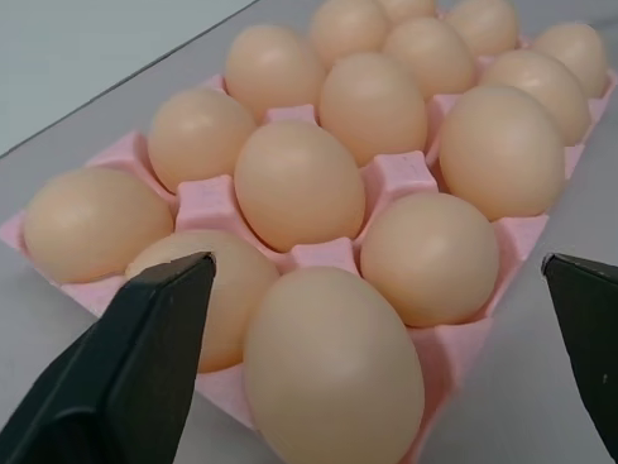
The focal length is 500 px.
corner egg position in the image	<334, 377>
